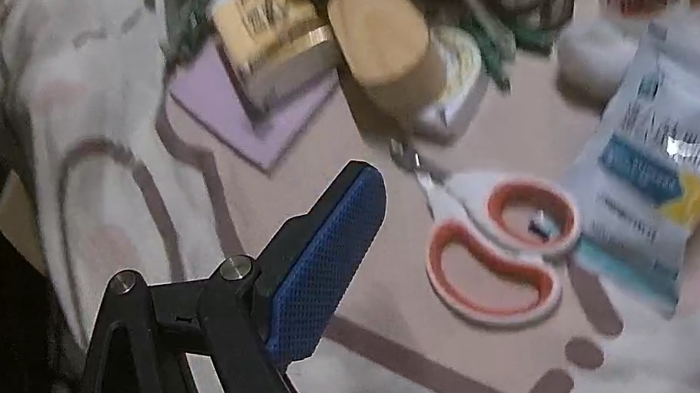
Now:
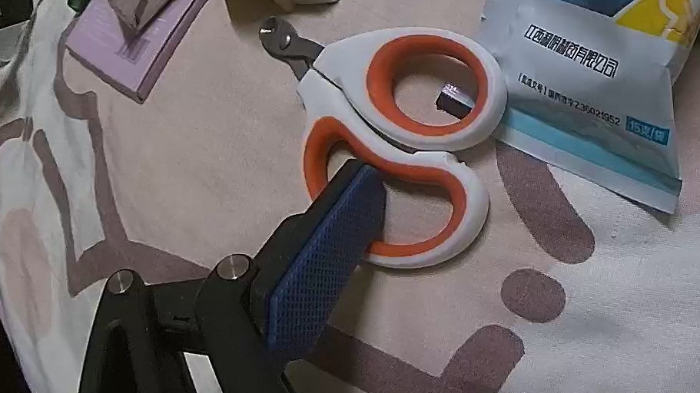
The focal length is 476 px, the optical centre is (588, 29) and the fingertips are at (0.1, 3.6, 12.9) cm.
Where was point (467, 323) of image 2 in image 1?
[541, 366]
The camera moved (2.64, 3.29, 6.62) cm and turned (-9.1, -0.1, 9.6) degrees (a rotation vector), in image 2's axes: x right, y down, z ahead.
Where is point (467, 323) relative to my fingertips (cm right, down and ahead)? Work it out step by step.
Match in image 1: (541, 366)
Lens distortion: too large to triangulate
Depth: about 8.3 cm
Right of the camera: about -2.5 cm
Down from the camera: about 6.1 cm
From the fingertips = (right, down, depth) - fingertips = (-2.5, 6.1, 8.3) - (0.1, 3.6, 12.9) = (-2.6, 2.5, -4.6) cm
If I closed now, would that point be between the fingertips? no
